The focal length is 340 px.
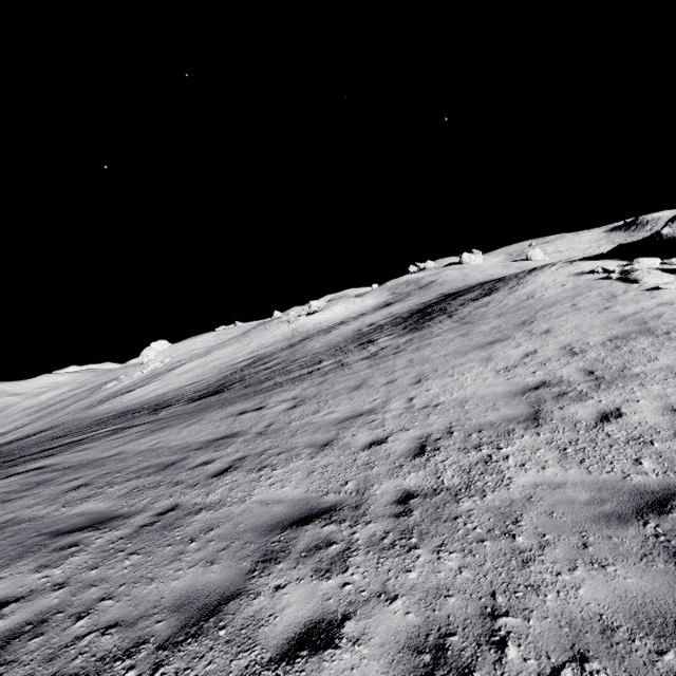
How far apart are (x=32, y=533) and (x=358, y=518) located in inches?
233

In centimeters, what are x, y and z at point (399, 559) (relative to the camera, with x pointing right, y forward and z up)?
(67, 366, -239)

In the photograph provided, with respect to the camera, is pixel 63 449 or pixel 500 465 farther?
pixel 63 449

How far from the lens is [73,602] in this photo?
3.86 metres

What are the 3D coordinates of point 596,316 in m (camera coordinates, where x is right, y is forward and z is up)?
(8.73, 11.42, 0.73)

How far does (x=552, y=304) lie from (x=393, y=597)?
14.5m

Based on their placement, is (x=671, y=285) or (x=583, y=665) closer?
(x=583, y=665)

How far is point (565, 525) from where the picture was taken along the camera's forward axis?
146 inches

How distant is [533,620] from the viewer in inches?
106

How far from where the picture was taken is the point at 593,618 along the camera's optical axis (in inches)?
103

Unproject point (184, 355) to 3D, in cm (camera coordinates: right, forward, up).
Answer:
(-2256, 4962, -256)

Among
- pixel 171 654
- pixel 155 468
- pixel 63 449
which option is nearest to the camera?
pixel 171 654

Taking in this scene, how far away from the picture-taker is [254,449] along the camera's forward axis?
8117mm

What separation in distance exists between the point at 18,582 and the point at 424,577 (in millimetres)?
5218

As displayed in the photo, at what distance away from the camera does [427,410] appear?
26.1ft

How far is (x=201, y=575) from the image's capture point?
3.94m

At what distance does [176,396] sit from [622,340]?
24.6m

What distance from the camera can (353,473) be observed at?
5.87 m

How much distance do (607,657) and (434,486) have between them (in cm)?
272

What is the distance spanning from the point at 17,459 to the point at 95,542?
13.2m

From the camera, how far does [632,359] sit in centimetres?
785

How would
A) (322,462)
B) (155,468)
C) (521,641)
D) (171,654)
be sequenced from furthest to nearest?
(155,468)
(322,462)
(171,654)
(521,641)
